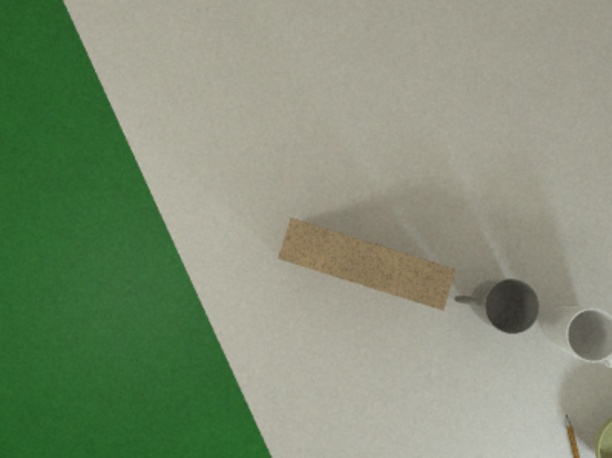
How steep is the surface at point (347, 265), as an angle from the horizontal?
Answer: 0°
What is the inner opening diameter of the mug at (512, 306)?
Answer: 7.6 cm
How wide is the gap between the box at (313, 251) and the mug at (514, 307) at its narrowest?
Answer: 3.5 cm
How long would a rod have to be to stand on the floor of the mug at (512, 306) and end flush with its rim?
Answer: 7.9 cm
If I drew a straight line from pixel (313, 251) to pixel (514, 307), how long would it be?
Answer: 35.5 cm
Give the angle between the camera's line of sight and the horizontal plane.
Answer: 88°
